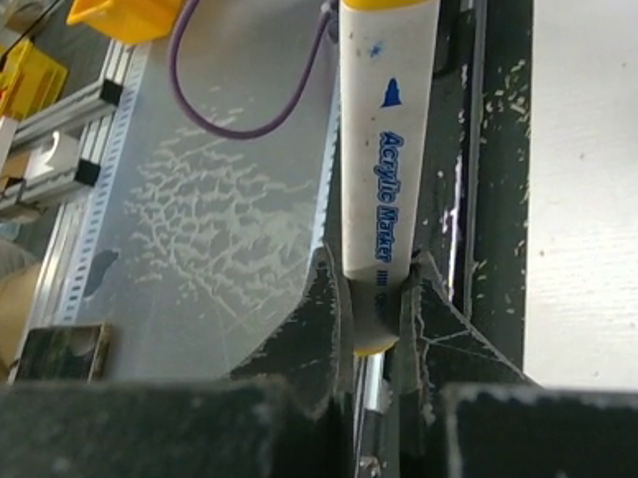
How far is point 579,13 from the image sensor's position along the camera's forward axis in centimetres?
37.5

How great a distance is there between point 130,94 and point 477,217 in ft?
1.733

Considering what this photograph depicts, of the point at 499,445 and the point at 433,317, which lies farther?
the point at 433,317

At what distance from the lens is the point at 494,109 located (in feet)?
1.376

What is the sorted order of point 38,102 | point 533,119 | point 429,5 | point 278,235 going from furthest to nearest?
point 38,102, point 278,235, point 533,119, point 429,5

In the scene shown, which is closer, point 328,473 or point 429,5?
point 328,473

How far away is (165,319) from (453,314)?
1.670ft

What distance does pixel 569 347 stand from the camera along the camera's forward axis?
0.323 meters

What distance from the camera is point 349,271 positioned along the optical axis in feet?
0.395

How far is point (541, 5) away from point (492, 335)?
8.49 inches

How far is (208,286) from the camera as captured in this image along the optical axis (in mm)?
554

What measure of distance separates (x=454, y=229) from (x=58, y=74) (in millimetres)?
3411

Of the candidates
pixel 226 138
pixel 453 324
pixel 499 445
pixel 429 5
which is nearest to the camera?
pixel 499 445

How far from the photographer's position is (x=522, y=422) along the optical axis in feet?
0.110

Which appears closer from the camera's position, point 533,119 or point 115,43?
point 533,119

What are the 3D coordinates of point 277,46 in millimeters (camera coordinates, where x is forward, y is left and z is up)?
(598, 39, 181)

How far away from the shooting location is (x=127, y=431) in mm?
36

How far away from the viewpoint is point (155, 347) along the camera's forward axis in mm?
581

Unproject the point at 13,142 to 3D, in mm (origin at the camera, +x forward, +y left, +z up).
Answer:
(966, 437, 142)

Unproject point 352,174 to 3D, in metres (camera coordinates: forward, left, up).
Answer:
(0.101, -0.005, 0.010)

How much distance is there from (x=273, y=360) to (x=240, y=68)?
0.579 metres

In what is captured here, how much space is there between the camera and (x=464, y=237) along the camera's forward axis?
0.396 m

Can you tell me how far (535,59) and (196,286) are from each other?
335mm
